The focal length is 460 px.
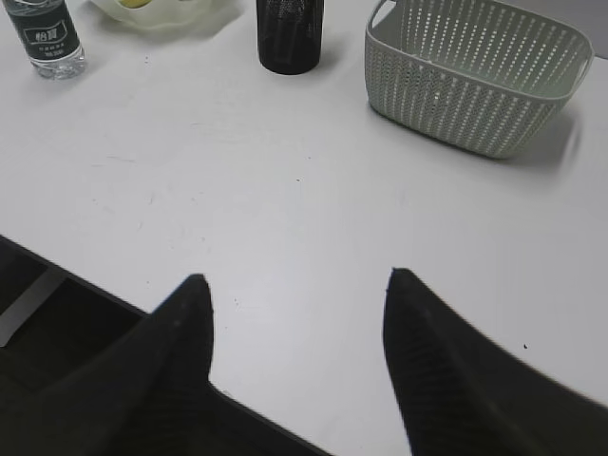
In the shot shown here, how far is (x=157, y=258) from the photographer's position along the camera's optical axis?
0.40 metres

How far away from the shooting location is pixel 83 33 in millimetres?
601

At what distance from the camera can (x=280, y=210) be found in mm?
432

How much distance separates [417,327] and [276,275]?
299mm

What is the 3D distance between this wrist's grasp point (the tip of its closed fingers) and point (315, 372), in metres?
0.24

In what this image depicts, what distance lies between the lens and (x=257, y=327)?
36.0 cm

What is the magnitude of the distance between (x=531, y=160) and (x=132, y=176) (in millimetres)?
401

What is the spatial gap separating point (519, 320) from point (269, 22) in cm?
39.5

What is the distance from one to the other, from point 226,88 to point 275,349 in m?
0.32

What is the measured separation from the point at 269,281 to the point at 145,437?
31.4 centimetres

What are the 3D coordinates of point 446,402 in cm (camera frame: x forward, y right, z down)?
(8.0, 2.4, 3.3)

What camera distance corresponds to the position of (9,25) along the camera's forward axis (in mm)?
609

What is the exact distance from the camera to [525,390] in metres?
0.07

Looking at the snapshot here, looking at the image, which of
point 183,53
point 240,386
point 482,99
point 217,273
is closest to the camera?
point 240,386

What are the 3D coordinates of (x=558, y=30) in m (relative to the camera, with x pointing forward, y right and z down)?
(0.482, 0.259, -0.185)

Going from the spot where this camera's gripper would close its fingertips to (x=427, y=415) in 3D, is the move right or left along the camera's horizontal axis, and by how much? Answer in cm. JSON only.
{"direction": "right", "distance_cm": 2.5}

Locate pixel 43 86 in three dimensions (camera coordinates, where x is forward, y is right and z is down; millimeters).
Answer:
(534, -298, -141)

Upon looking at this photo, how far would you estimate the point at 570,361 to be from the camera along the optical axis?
0.35 m

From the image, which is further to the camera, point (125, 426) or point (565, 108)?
point (565, 108)

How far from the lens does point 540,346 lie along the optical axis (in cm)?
35.5

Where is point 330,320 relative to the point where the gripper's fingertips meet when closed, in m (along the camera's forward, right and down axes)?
(0.243, 0.020, 0.060)

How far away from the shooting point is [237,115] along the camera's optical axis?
515 millimetres

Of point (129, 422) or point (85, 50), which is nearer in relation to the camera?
point (129, 422)

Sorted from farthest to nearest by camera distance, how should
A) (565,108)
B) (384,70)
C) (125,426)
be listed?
(565,108) > (384,70) > (125,426)

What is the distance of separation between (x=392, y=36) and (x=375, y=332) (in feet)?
1.11

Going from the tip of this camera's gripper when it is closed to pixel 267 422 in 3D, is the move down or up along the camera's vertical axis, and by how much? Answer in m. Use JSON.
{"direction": "down", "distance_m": 0.118}

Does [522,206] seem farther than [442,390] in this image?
Yes
